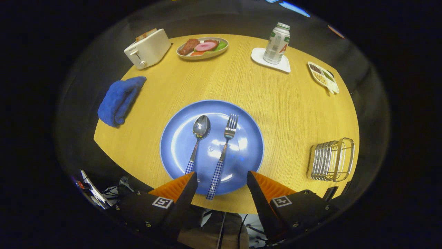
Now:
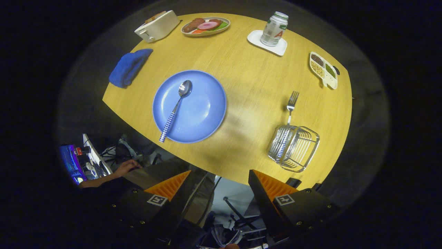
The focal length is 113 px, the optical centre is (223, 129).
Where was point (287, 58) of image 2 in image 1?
[294, 74]
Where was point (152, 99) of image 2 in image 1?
[155, 142]
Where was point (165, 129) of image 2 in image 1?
hidden
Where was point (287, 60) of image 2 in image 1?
[294, 76]
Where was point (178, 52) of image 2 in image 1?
[178, 80]
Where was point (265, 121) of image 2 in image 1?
[301, 147]
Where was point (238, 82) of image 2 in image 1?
[262, 109]
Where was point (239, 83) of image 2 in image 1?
[263, 110]
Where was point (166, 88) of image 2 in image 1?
[175, 127]
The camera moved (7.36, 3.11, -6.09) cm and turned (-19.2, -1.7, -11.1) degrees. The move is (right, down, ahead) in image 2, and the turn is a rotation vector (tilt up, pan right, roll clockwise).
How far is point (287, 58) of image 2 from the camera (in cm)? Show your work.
In image 1: (294, 74)
Lens distortion: too large to triangulate
Depth by eye ≈ 26.8 cm
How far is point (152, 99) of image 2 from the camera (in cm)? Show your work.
In image 1: (155, 142)
Lens distortion: too large to triangulate
Depth by eye ≈ 29.4 cm
